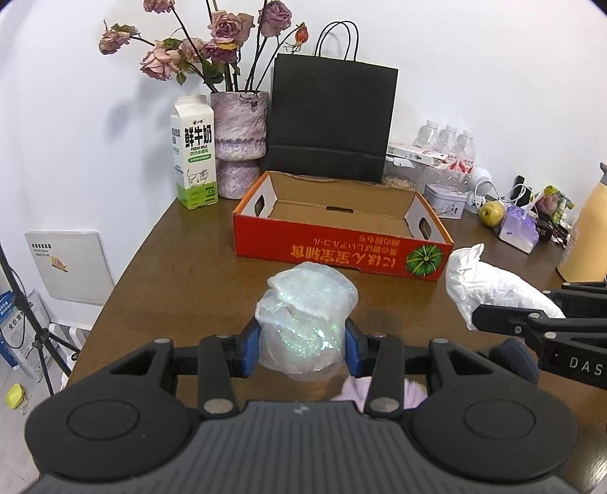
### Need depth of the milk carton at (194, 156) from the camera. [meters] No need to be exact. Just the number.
0.51

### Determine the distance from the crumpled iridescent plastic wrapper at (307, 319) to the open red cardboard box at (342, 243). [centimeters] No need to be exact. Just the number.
28

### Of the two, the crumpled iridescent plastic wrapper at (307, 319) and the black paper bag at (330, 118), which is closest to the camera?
crumpled iridescent plastic wrapper

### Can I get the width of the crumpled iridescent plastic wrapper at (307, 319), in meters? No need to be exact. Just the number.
0.04

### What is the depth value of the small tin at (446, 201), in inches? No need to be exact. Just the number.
24

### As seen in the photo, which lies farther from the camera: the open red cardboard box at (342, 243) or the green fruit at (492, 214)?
green fruit

